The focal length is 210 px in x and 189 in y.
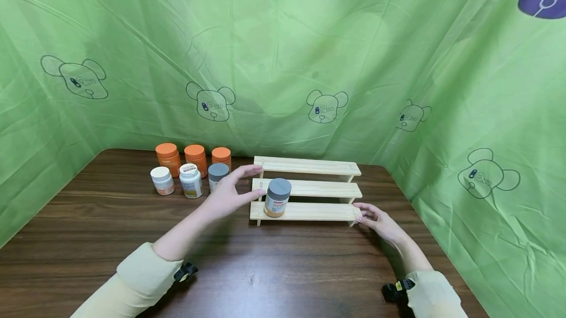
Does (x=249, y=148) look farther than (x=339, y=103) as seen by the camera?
Yes

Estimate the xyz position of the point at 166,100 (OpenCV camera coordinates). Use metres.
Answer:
(-0.311, -0.171, 0.542)

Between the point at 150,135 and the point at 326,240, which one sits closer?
the point at 326,240

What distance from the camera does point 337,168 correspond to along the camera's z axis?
58.0 cm

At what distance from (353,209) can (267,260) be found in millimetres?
267

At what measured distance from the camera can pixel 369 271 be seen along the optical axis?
0.48 m

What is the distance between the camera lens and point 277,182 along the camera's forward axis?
46.0 cm

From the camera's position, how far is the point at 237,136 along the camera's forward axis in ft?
2.06

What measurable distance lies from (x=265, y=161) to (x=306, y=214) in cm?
18.7

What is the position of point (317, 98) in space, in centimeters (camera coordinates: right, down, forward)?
(9.1, -18.5, 57.0)

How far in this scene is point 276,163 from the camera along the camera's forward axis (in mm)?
560

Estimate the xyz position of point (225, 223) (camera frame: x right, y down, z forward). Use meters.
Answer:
(-0.144, 0.176, 0.505)

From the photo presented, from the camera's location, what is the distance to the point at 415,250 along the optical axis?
17.35 inches

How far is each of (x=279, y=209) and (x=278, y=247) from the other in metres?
0.10

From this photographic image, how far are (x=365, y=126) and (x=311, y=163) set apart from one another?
25.1 cm

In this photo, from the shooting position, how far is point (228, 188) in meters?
0.37

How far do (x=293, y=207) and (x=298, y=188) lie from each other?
0.193ft

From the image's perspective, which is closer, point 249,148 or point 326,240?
point 326,240

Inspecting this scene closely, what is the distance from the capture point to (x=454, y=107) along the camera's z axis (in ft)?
1.70

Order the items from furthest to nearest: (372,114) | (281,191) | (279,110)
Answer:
1. (372,114)
2. (279,110)
3. (281,191)

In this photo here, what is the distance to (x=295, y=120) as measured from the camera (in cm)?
61.2

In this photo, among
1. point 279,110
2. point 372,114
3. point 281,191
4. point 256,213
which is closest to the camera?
point 281,191

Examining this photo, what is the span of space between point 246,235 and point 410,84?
2.113 ft
